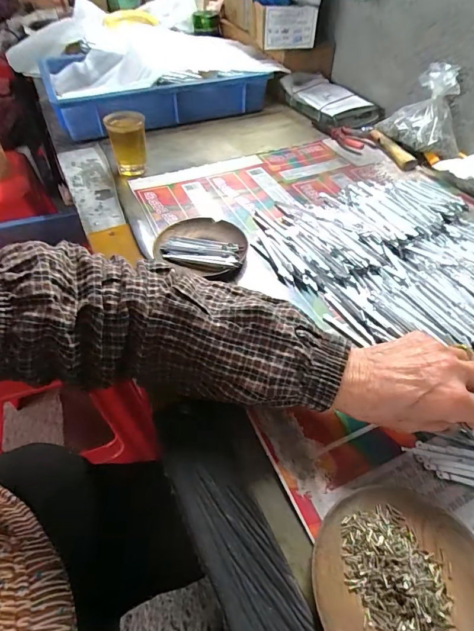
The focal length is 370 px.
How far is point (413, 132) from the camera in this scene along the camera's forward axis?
612 millimetres

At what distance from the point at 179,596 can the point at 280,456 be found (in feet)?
2.19

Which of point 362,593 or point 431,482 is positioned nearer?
point 362,593

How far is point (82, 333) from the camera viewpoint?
26.7 centimetres

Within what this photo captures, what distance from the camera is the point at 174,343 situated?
277mm

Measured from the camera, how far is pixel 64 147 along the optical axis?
2.191 feet

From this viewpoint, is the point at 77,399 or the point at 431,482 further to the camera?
the point at 77,399

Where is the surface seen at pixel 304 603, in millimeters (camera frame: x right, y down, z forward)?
(42, 179, 229)

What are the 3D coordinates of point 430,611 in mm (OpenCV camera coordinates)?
(116, 178, 221)

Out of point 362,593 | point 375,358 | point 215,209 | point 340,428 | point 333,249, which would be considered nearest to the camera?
point 362,593

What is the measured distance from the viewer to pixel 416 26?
0.62m

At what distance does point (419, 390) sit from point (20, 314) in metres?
0.27

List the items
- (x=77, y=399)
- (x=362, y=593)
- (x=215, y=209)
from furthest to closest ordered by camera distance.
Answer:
(x=77, y=399), (x=215, y=209), (x=362, y=593)

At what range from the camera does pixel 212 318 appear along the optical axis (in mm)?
277

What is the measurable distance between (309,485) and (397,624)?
92 millimetres

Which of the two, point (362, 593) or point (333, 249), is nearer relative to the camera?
point (362, 593)

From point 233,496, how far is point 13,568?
0.604 feet

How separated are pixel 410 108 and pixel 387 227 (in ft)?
1.00

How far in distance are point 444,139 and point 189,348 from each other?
576 mm

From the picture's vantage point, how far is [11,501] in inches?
14.09

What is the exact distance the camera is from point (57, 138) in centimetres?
71.2

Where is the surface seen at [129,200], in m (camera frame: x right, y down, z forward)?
(-0.160, -0.172, 0.549)

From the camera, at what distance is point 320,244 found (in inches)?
17.74
